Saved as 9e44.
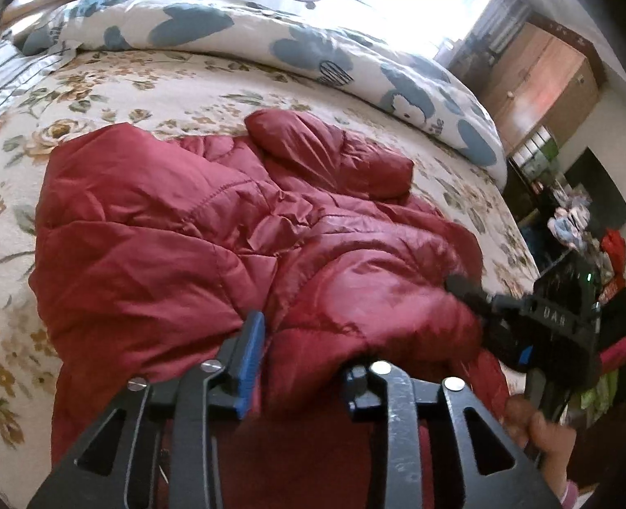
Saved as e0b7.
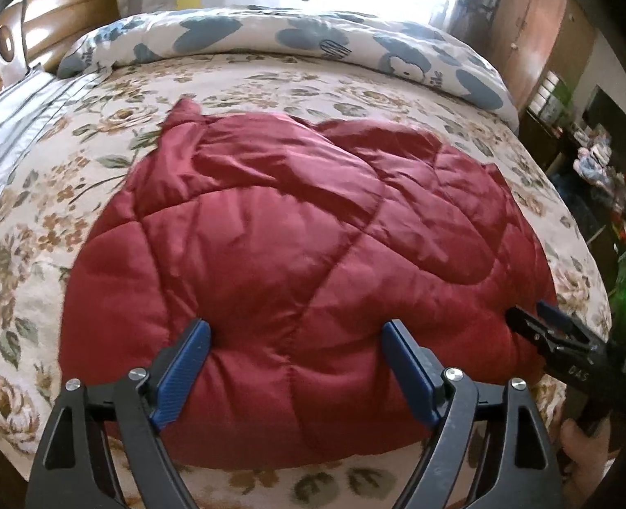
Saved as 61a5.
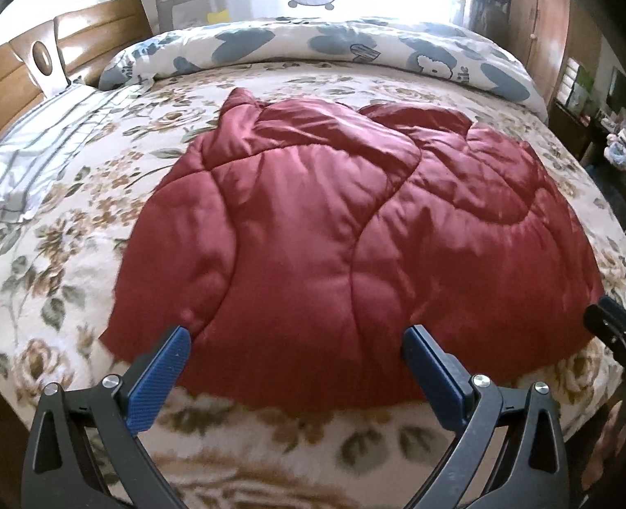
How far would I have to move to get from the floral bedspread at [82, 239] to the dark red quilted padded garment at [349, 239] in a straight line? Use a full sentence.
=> A string stretched from the floral bedspread at [82, 239] to the dark red quilted padded garment at [349, 239] would measure 35.7cm.
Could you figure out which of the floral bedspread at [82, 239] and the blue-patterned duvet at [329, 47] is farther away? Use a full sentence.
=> When the floral bedspread at [82, 239] and the blue-patterned duvet at [329, 47] are compared by camera distance, the farther is the blue-patterned duvet.
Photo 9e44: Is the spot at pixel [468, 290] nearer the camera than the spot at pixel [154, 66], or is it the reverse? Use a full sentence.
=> For the spot at pixel [468, 290] versus the spot at pixel [154, 66], closer to the camera is the spot at pixel [468, 290].
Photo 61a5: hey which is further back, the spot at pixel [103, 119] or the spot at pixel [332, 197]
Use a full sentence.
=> Comparing the spot at pixel [103, 119] with the spot at pixel [332, 197], the object at greater depth is the spot at pixel [103, 119].
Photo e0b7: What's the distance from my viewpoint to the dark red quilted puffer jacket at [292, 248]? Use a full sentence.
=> The dark red quilted puffer jacket at [292, 248] appears at a camera distance of 13.5cm.
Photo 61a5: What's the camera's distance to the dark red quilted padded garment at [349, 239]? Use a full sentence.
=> The image puts the dark red quilted padded garment at [349, 239] at a depth of 13.0cm.
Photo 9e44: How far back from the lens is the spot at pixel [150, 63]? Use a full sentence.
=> The spot at pixel [150, 63] sits 36.2cm from the camera.
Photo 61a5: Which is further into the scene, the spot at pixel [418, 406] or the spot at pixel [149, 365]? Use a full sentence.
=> Of the spot at pixel [418, 406] and the spot at pixel [149, 365], the one sitting further away is the spot at pixel [418, 406].
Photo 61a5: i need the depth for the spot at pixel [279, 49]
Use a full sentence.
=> The spot at pixel [279, 49] has a depth from the camera of 62.6cm.
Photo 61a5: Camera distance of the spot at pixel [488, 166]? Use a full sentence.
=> The spot at pixel [488, 166] is at a depth of 17.7cm.
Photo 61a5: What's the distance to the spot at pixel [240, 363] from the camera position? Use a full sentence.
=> Along the camera's viewing axis, the spot at pixel [240, 363] is 11.0cm out.
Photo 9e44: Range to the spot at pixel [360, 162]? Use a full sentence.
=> Along the camera's viewing axis, the spot at pixel [360, 162] is 31.7cm out.
